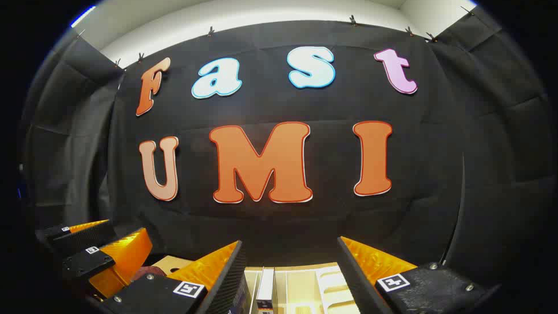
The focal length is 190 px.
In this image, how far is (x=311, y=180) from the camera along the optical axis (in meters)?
0.595

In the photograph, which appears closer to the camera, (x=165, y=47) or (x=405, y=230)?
(x=405, y=230)

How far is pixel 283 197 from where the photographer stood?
602 millimetres

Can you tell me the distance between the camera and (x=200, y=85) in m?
0.679

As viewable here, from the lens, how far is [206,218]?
644 millimetres

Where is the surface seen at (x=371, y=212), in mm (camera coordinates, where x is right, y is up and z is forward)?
(346, -233, 599)

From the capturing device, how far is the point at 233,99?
645 mm

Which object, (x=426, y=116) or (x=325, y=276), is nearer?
(x=325, y=276)

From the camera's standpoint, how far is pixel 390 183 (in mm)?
585

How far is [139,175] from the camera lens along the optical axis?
678 mm

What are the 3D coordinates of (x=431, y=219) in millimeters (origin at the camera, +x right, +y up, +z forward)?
(703, -320, 583)

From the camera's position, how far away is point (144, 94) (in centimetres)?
70.0

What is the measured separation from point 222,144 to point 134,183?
21.37 inches

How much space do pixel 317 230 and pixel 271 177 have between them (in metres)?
0.284

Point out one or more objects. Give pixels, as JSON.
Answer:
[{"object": "books", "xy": [266, 302]}]

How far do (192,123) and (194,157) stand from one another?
0.151 m

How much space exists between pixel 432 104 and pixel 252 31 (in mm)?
941
